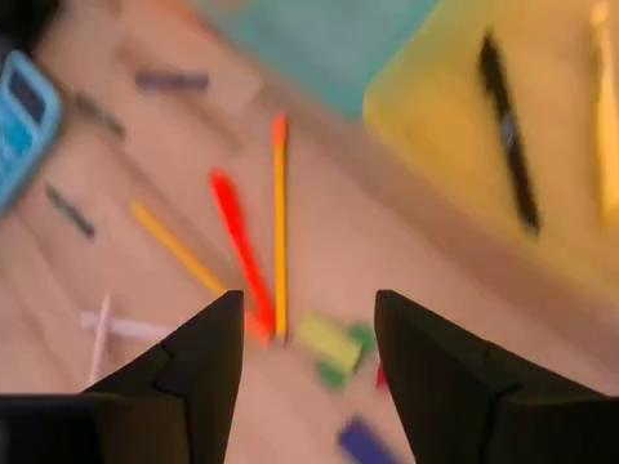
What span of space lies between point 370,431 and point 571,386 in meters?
0.239

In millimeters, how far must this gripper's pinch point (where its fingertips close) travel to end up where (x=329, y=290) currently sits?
196

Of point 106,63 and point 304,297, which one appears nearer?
point 304,297

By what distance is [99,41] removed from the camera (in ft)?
1.414

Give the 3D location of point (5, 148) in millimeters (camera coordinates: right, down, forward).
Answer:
(-325, -89, 421)

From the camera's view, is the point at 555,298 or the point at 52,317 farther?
the point at 52,317

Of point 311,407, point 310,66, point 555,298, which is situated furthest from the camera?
point 310,66

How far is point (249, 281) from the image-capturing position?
0.322 metres

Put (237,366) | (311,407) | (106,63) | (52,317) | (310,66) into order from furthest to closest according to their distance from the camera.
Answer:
(106,63) → (52,317) → (310,66) → (311,407) → (237,366)

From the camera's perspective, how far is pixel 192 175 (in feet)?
1.182

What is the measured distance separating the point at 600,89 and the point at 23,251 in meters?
0.511

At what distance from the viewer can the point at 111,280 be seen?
370 millimetres

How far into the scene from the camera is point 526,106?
28.1 cm

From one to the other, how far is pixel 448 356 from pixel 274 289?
249 millimetres

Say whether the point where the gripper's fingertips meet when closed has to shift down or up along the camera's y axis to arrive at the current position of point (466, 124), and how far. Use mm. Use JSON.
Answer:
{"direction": "up", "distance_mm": 92}

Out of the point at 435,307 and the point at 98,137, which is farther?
the point at 98,137

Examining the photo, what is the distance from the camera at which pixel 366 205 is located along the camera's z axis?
1.004 ft

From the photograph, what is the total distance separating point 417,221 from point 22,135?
40.6 centimetres

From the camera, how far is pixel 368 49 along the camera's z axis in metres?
0.327

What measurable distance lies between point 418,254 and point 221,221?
15.7 centimetres

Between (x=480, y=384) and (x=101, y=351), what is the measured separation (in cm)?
37.1

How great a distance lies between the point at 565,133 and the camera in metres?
0.272

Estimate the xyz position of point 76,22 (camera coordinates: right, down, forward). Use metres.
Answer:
(-0.261, -0.236, 0.449)

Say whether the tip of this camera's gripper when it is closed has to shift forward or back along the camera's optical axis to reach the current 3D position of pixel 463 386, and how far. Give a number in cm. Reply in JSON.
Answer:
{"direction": "back", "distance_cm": 4.0}

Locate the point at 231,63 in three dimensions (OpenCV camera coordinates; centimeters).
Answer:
(-7.0, -14.9, 36.7)

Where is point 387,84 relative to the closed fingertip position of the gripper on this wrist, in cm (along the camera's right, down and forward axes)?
(4.6, -11.1, 15.6)

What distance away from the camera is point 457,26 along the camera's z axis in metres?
0.282
